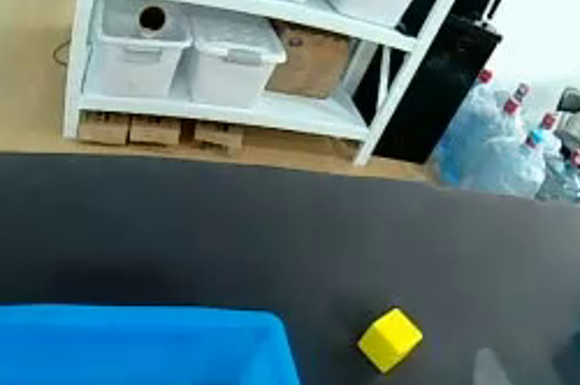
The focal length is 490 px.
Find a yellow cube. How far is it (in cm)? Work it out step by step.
Position in the image: (390, 337)
Edges: (370, 360), (409, 321)
Apparent size = √((409 - 370)² + (360 - 321)²) = 55 px
Real size ≈ 4.1 cm
Depth = focal length × real size / apparent size = 490 × 4.1 / 55 = 36.5 cm
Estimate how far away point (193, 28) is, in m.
1.34
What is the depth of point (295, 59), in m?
1.60
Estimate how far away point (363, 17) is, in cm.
142.8
